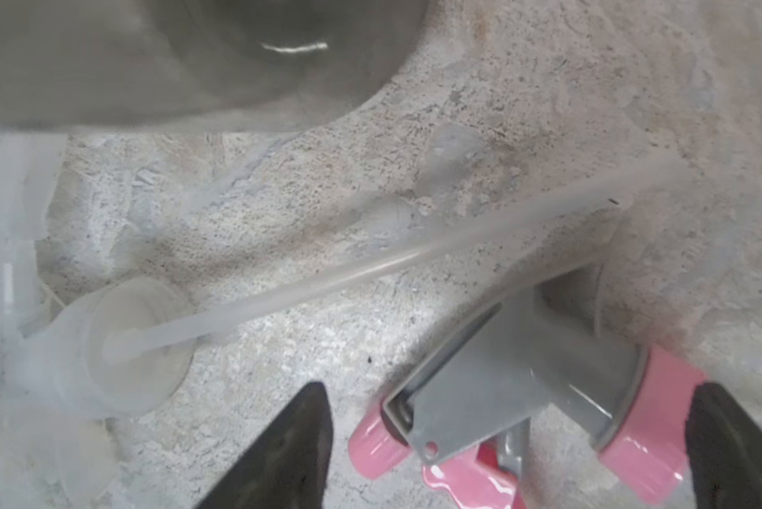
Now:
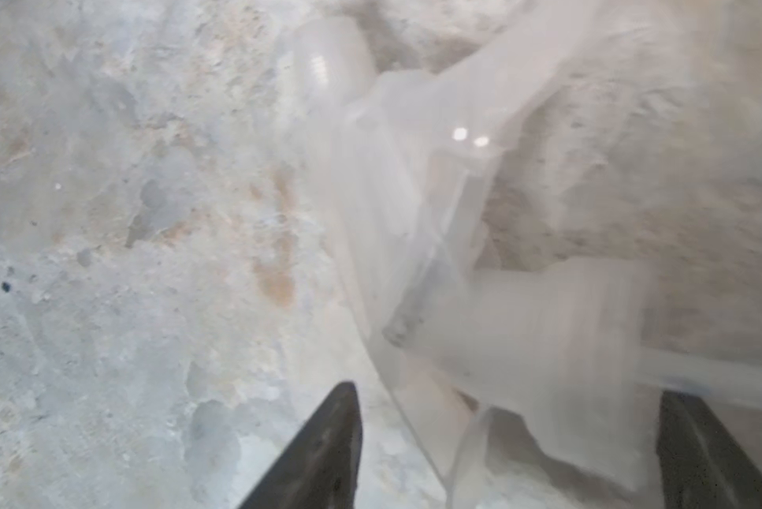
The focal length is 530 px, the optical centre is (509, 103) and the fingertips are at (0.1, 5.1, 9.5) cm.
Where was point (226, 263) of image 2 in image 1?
out of view
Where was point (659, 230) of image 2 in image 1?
[173, 253]
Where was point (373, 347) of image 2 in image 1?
out of view
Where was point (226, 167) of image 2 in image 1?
out of view
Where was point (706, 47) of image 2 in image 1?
[162, 132]
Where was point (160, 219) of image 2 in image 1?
out of view
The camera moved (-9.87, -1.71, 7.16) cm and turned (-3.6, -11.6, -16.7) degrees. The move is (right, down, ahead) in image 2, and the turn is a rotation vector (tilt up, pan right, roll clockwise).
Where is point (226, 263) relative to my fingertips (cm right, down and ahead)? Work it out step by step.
In image 1: out of view, so can't triangulate
Depth ≈ 12.7 cm
Right of the camera ≈ -6.8 cm
Down from the camera ≈ 3.5 cm
Offset = (right, down, depth) - fingertips = (-6.8, 3.5, 12.7) - (0.1, 5.1, 9.5) = (-6.9, -1.6, 3.2) cm
Would the fingertips close on that exact spot? no
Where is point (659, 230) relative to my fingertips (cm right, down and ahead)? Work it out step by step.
In image 1: (173, 253)
Lens distortion: small
Corrected for the turn = (173, 253) rotated by (3.6, 11.6, 16.7) degrees = (289, 128)
Shift in x = 289 - 659 = -370 px
Pixels from centre = 289 - 509 = -220 px
Depth = (focal length * move right - pixels from centre * move ahead) / shift = (530 * (-9.87) - (-220) * 7.16) / (-370) = (-5231.1 - (-1575.2)) / (-370) = -3655.9 / (-370) = 9.9 cm
Right of the camera ≈ 2.8 cm
Down from the camera ≈ 2.2 cm
Offset = (right, down, depth) - fingertips = (2.8, 2.2, 9.9) - (0.1, 5.1, 9.5) = (2.7, -2.9, 0.4) cm
Would the fingertips close on that exact spot? no
